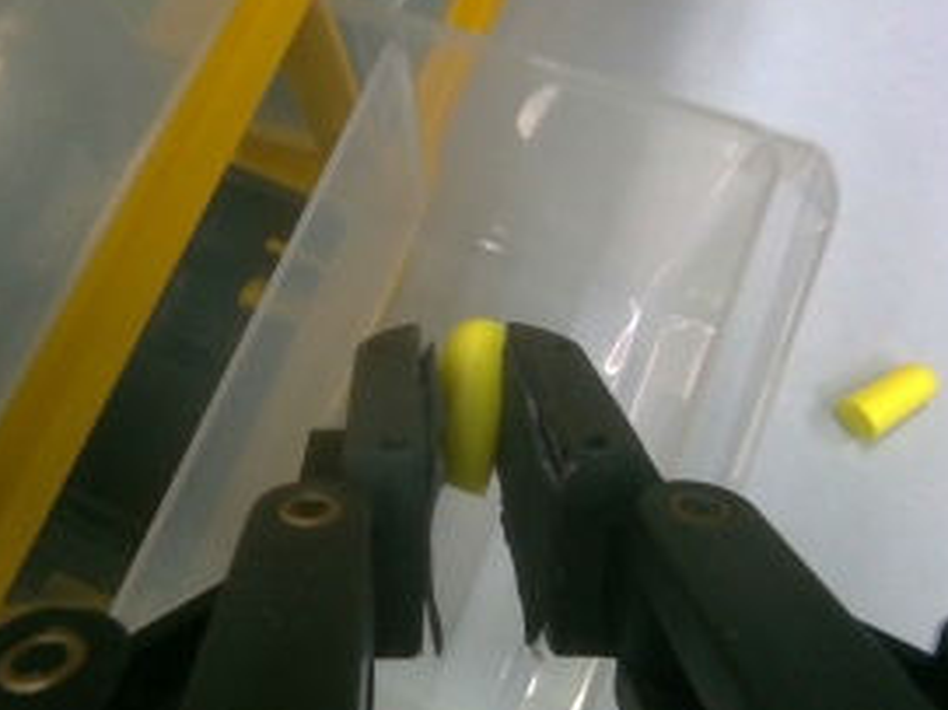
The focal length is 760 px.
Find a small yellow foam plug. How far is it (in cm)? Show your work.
Position in the image: (890, 400)
Edges: (848, 427), (932, 371)
Span in pixels = sqrt((932 - 848)^2 + (427 - 371)^2) = 101 px
Actual span ≈ 2.6 cm
Depth = focal length * actual span / span in pixels = 760 * 2.6 / 101 = 19.6 cm
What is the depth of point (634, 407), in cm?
20.9
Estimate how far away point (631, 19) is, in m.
0.24
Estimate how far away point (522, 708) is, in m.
0.19
